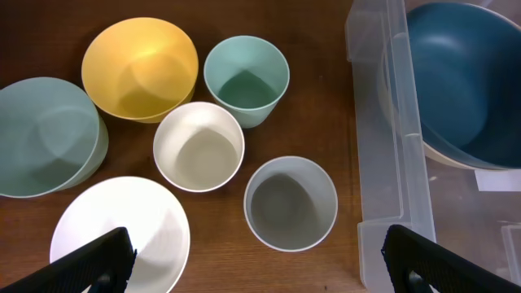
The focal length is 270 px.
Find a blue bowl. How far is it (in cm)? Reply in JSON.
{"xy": [466, 39], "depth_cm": 33.0}
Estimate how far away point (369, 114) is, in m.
0.289
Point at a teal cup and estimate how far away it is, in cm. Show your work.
Pixel: (53, 129)
Edge pixels: (54, 78), (54, 190)
Size in pixels = 190 - 78 = 112 px
True size ≈ 11.7 cm
Distance = focal length · true size / size in pixels = 270 · 11.7 / 112 = 28.2 cm
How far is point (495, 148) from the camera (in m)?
0.299
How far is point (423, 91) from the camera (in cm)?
33.7
